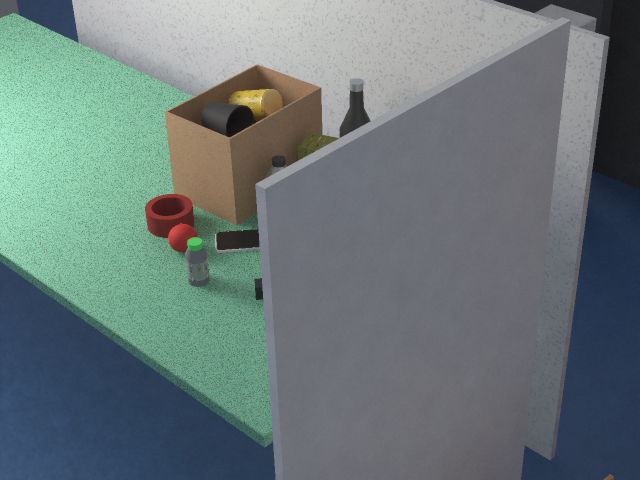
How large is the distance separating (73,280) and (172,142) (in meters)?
0.393

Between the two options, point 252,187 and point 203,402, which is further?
point 252,187

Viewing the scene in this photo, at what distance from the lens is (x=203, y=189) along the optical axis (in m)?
2.508

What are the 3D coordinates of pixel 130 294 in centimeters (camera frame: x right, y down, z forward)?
(-38.8, 11.2, 229.0)

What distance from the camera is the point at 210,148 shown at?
7.944 feet

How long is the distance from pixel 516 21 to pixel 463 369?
29.88 inches

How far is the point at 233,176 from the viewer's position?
7.930ft

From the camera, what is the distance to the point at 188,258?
89.40 inches

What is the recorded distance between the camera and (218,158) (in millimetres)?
2419

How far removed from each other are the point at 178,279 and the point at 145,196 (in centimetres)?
34.4

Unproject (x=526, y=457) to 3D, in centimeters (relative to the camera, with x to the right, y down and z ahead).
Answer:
(54.9, 57.8, 297.5)

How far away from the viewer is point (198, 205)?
2.550 metres

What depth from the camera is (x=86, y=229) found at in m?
2.491

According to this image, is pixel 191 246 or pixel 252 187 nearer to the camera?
pixel 191 246

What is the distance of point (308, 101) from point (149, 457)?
110.7 centimetres

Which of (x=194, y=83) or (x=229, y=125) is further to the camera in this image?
(x=194, y=83)

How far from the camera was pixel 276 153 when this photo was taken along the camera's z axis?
2.506 metres
